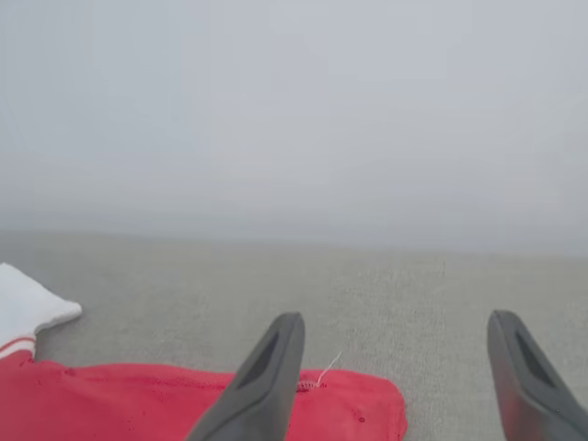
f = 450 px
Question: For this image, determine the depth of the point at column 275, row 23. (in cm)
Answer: 49.7

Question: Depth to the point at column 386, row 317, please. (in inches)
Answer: 13.8

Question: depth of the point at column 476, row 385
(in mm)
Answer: 282

